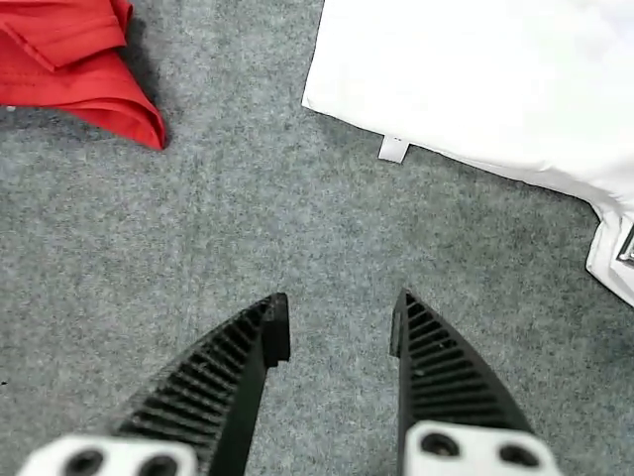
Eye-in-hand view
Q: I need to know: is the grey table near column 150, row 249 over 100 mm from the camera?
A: yes
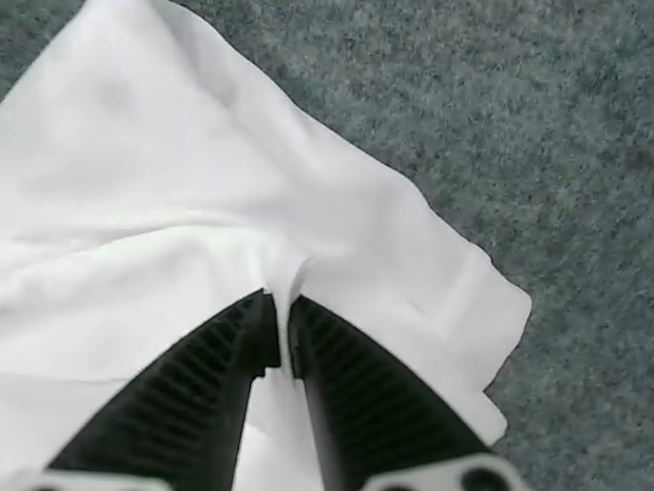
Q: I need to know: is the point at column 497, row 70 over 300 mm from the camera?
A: no
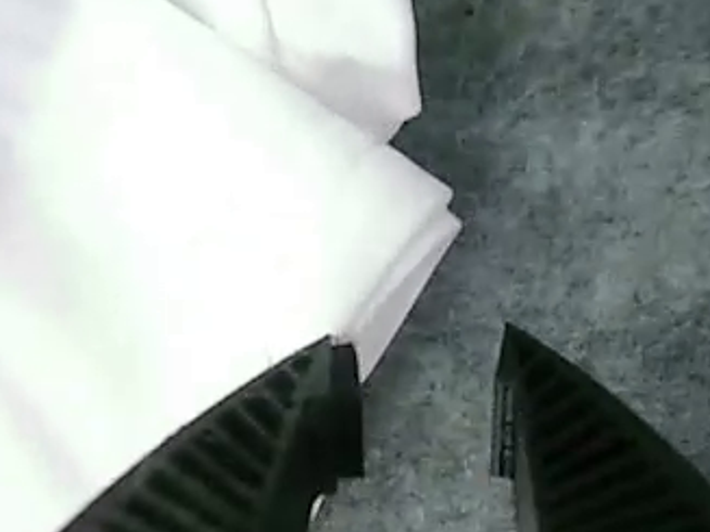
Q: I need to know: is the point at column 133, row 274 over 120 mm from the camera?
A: yes
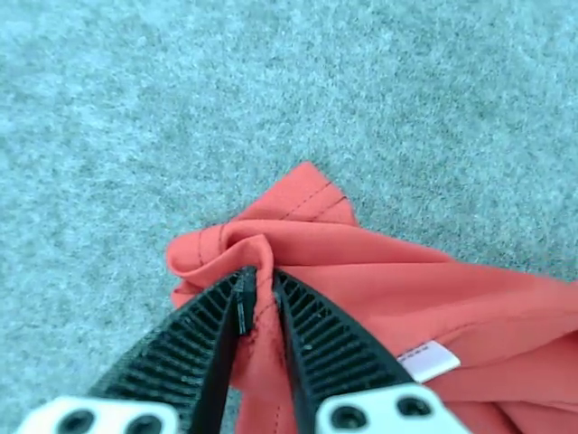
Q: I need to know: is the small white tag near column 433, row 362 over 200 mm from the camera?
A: no
